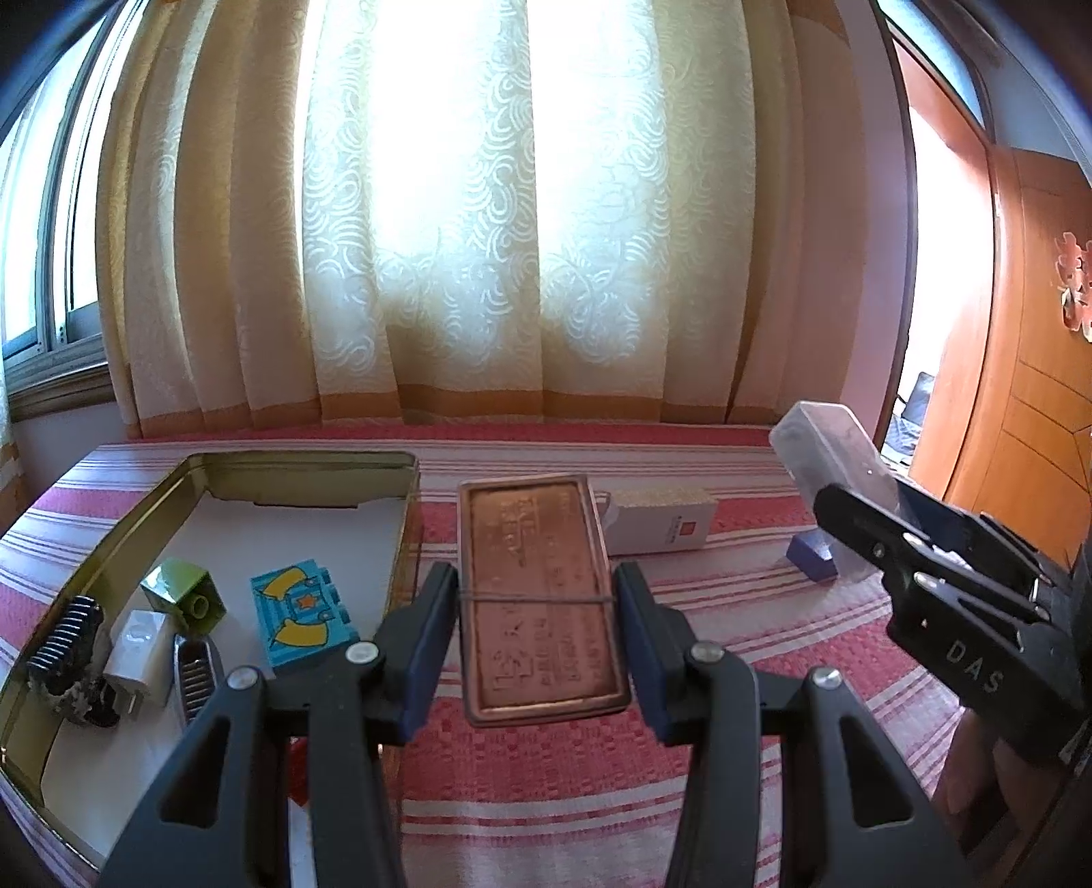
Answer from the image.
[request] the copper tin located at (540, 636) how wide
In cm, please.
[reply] Probably around 4.0 cm.
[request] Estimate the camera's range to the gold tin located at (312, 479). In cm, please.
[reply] Close to 27.5 cm.
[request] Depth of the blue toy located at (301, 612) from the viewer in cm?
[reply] About 15.8 cm from the camera.
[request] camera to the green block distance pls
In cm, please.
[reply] That's 16.0 cm.
